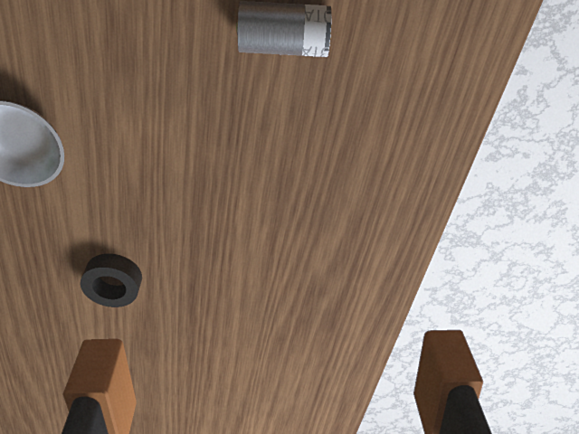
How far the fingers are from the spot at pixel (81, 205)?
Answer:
The straight-line distance between the gripper tips and the spot at pixel (81, 205) is 39.8 centimeters.
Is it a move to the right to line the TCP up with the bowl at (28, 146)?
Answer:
No
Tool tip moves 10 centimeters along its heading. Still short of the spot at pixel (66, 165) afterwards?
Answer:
Yes
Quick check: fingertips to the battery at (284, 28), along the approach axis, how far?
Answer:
Only counting the approach direction, the battery at (284, 28) is forward of the fingertip plane by 27.2 centimeters.
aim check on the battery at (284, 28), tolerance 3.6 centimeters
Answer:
Yes
